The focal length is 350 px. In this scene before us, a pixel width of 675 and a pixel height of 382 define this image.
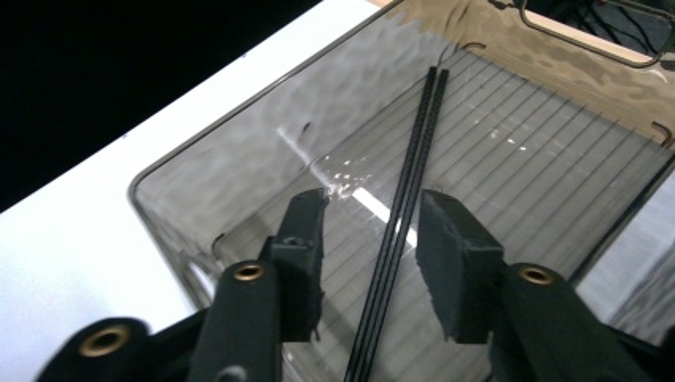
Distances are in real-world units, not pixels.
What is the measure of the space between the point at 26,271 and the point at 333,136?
0.231 metres

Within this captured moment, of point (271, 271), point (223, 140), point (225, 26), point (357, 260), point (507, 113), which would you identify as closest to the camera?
point (271, 271)

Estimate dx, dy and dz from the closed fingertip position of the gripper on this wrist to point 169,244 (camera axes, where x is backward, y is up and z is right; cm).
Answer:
(-3.8, -1.7, -8.2)

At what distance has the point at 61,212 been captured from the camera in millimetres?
258

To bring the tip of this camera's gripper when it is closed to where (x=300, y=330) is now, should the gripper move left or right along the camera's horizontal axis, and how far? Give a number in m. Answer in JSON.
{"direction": "left", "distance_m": 0.017}

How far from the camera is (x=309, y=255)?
73 millimetres

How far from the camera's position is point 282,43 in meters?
0.317

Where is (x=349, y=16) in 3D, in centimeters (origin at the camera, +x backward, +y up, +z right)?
(-31.9, 16.1, 1.1)

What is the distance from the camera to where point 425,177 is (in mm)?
221

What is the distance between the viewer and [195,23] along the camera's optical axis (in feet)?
1.113

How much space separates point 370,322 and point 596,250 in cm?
12.6

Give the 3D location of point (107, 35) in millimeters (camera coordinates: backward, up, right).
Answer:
(-303, 137, -203)

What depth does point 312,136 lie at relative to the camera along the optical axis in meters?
0.223

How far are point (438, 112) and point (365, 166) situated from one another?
0.218 ft

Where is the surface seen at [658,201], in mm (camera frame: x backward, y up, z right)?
(-168, -5, 157)

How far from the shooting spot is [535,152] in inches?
8.53

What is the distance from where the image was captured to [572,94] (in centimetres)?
23.2

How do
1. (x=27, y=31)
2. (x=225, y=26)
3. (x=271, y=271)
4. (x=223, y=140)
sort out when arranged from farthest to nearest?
1. (x=225, y=26)
2. (x=27, y=31)
3. (x=223, y=140)
4. (x=271, y=271)

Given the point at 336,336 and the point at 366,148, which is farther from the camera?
the point at 366,148

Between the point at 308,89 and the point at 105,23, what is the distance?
0.749 ft

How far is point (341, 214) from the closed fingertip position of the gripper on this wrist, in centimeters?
10.6

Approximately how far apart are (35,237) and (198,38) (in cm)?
22.4

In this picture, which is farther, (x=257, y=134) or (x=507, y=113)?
(x=507, y=113)

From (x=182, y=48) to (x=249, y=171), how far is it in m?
0.211

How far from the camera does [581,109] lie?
0.226 meters

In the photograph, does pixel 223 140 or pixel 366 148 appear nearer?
pixel 223 140

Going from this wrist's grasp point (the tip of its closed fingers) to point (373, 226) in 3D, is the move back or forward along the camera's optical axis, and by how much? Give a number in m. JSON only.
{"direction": "forward", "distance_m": 0.097}
